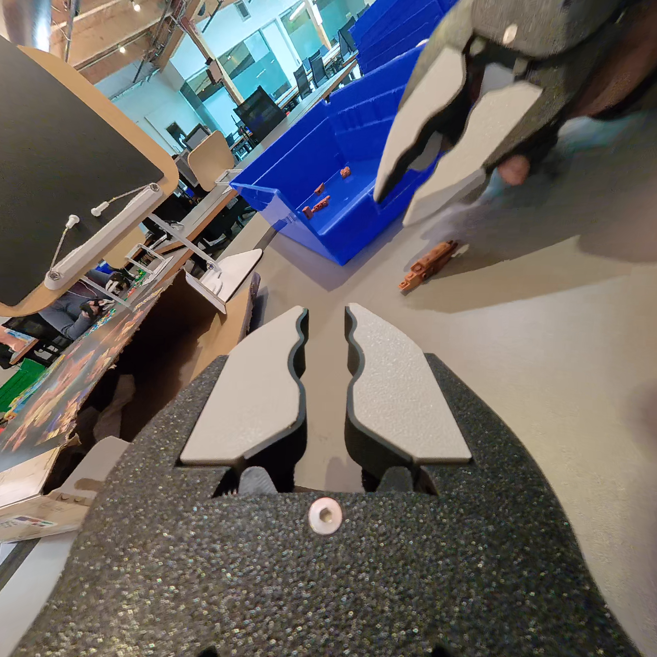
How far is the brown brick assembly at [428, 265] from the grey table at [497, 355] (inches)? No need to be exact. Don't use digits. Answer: three inches
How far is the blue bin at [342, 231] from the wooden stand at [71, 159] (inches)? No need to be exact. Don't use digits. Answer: seventeen inches
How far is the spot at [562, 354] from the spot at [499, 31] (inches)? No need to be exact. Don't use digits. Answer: seven inches
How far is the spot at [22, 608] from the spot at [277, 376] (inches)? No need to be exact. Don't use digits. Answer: fifteen inches
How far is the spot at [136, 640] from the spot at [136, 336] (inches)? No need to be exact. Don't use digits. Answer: eighteen inches
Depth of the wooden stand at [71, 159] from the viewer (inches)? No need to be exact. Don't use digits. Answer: fifteen inches
